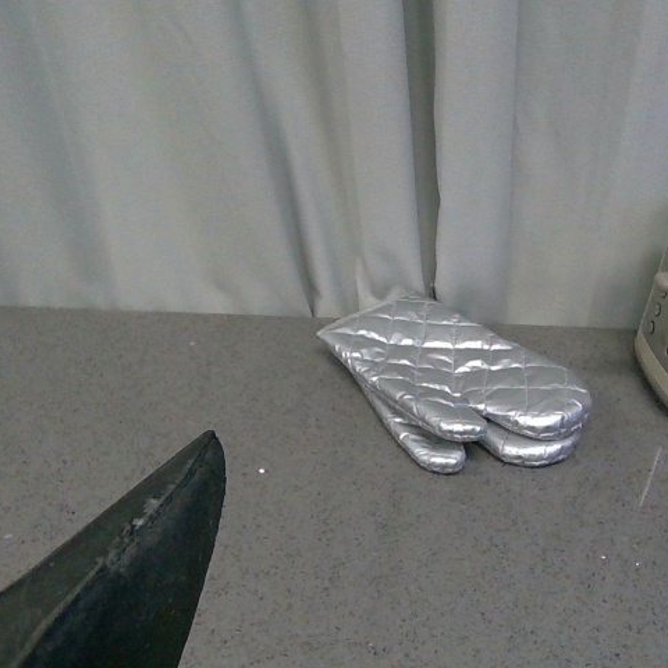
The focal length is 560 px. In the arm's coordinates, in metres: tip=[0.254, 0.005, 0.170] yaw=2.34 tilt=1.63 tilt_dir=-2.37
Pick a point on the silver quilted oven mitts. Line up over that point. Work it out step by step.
Silver quilted oven mitts: pixel (454, 382)
Spot straight below the gripper: below the image
Gap right in the image ≈ 0.052 m
Gap up in the image ≈ 0.385 m
Image right, in the arm's axes = (cos(yaw), sin(yaw)) = (cos(2.34), sin(2.34)) = (-0.696, 0.718)
Image up, in the arm's axes = (-sin(yaw), cos(yaw)) = (-0.718, -0.696)
Move = gap right × image right + gap up × image up = 0.052 × (-0.696, 0.718) + 0.385 × (-0.718, -0.696) = (-0.313, -0.231) m
New position = tip + move = (0.254, 0.005) + (-0.313, -0.231) = (-0.059, -0.226) m
Distance to move = √((-0.313)² + (-0.231)²) = 0.389 m
Already lined up (within 0.02 m)? 0.389 ≥ 0.02, so no
